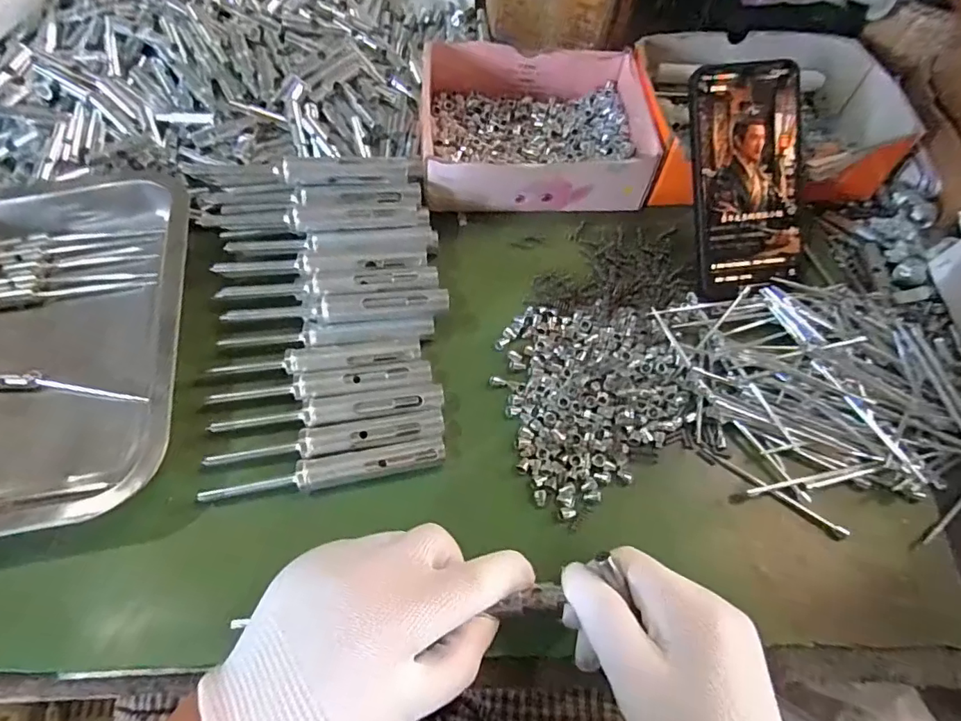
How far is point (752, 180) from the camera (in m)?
0.370
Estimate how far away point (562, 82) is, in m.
0.399
